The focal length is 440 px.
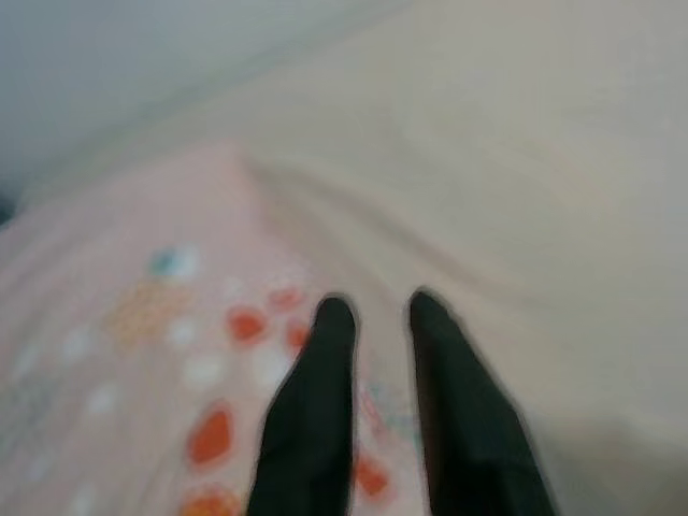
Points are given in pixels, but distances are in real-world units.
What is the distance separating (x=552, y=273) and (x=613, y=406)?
12.7 centimetres

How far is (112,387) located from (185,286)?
79 mm

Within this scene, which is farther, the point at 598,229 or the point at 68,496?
the point at 598,229

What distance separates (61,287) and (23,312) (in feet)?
0.10

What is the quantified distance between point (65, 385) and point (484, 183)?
0.43 meters

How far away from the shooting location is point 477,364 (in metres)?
0.08

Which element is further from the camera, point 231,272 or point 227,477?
point 231,272

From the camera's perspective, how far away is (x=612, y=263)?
0.38 metres

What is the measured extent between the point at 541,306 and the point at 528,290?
2.0 centimetres

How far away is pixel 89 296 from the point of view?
31.7cm

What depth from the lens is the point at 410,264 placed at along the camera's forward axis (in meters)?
0.45

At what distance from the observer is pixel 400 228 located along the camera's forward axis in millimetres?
483

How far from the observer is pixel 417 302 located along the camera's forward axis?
8.8cm

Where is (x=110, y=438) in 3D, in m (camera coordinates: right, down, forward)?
(-0.131, 0.100, 0.239)

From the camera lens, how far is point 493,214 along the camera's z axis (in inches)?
18.13

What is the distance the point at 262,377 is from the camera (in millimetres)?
253

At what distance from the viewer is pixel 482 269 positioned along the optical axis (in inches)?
16.47

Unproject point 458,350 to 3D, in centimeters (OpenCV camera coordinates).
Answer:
(1.9, 1.7, 7.7)

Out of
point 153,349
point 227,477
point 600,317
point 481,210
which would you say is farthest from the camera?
point 481,210

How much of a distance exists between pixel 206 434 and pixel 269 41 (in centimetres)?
78.2

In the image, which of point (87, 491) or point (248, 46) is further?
point (248, 46)

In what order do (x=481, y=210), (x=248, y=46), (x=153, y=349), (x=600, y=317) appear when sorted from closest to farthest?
(x=153, y=349)
(x=600, y=317)
(x=481, y=210)
(x=248, y=46)

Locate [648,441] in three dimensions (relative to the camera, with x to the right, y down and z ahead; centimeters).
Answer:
(19.4, 12.0, 28.4)
